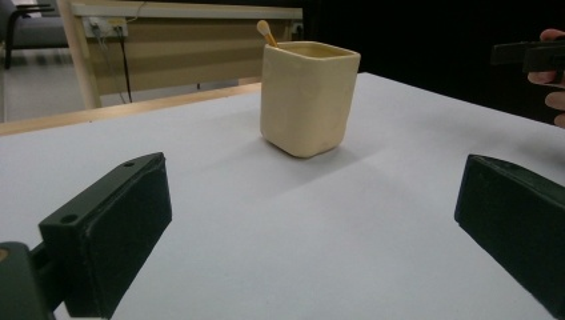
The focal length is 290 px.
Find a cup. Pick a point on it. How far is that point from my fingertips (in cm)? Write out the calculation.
Where the fingertips would meet: at (308, 165), depth ≈ 11.2 cm
Cup: at (307, 96), depth ≈ 28.2 cm
Forward = object depth - fingertip depth = 28.2 - 11.2 = 17.0 cm
Right of the fingertips ≈ 1.4 cm
Down from the fingertips ≈ -6.4 cm
Straight-line distance = sqrt(forward^2 + right^2 + down^2) = sqrt(17.0^2 + 1.4^2 + (-6.4)^2) = 18.2 cm
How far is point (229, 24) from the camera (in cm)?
164.7
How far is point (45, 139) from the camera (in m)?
0.321
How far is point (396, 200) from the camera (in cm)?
27.6
